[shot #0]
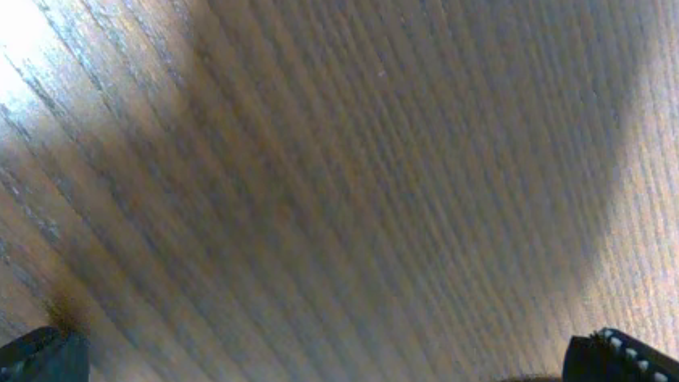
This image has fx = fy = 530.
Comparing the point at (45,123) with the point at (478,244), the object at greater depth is the point at (478,244).
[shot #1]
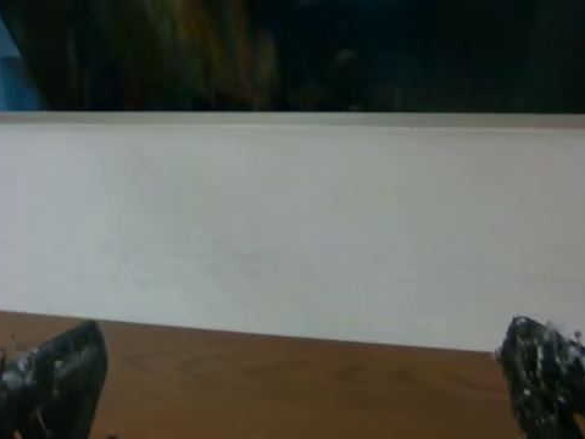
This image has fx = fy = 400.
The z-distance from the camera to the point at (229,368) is 60.4 centimeters.
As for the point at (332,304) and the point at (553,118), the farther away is the point at (332,304).
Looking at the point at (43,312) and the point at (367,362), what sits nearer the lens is the point at (367,362).
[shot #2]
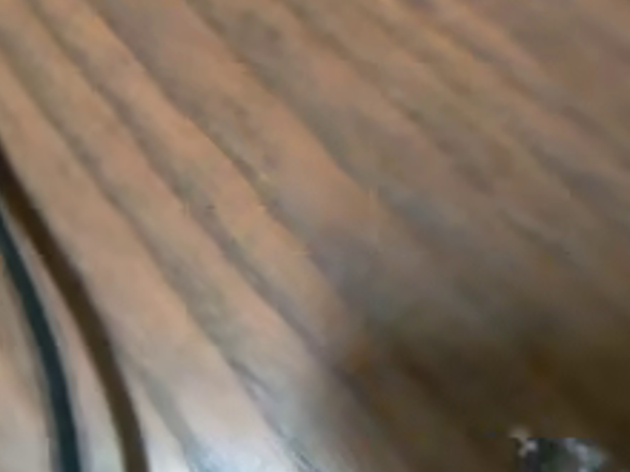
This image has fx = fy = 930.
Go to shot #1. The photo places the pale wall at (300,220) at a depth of 63.4 centimeters.
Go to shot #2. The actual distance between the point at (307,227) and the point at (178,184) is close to 2.4 centimeters.
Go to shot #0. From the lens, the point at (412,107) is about 11.1 centimeters away.
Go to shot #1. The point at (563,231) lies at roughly 57.3 centimeters from the camera.
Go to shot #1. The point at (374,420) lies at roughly 49.9 centimeters from the camera.
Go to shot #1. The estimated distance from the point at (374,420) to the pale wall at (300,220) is 30.2 centimeters.
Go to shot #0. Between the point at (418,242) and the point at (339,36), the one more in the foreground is the point at (339,36).
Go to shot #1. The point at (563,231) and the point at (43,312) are 91.9 centimeters apart.
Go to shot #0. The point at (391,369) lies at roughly 13.5 centimeters from the camera.
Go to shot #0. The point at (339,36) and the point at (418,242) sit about 5.2 centimeters from each other.
